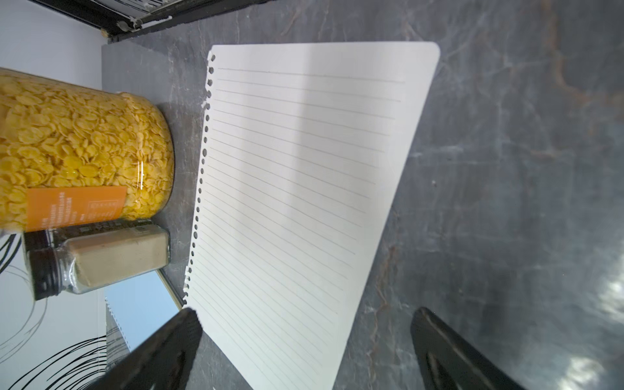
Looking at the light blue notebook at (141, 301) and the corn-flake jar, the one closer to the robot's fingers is the corn-flake jar.
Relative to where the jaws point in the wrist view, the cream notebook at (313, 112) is 69 mm up.
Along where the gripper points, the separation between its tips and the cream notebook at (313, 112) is 82 mm.
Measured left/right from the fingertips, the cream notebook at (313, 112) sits 4 mm right.
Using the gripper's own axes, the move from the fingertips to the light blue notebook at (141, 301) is 244 mm left, 188 mm down and 158 mm forward.
